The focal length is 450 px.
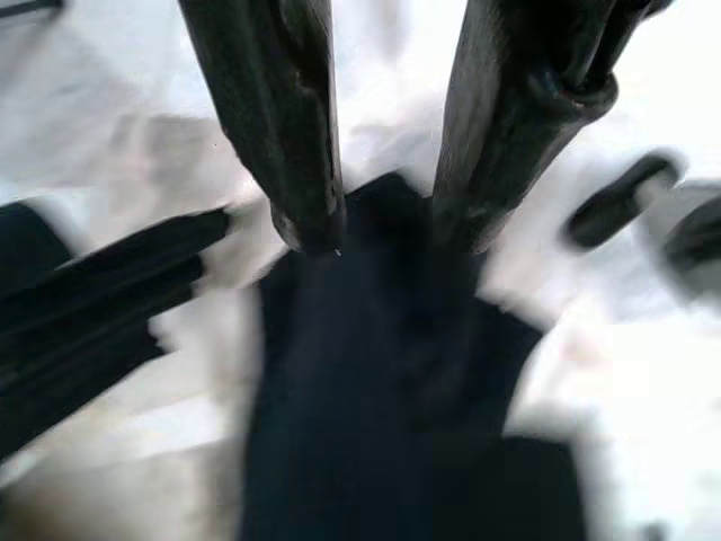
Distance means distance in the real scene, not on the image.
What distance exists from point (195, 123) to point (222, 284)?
291mm

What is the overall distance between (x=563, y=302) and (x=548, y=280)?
0.158 ft

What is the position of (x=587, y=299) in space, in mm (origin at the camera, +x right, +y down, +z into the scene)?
(366, 42, 736)

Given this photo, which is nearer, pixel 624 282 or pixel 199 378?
pixel 624 282

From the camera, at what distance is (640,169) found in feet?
2.118

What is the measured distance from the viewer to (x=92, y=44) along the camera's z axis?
811 millimetres

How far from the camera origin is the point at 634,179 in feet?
2.116

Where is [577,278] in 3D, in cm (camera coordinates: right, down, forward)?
(34.6, 0.9, 72.8)

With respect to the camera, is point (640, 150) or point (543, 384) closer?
point (640, 150)

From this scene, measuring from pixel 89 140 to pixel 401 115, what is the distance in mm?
585

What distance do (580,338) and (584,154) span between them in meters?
0.302

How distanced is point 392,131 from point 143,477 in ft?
2.826

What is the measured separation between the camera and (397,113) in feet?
2.327

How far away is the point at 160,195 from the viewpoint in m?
0.835

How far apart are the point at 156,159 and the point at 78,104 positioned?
181 millimetres

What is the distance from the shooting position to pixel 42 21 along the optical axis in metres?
0.819

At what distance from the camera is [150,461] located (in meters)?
0.933

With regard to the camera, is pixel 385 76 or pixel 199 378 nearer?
pixel 385 76

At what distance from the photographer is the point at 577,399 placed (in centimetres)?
79.7

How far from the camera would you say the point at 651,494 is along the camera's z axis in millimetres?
849

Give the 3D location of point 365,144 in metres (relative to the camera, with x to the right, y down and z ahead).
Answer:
(0.004, -0.207, 0.731)
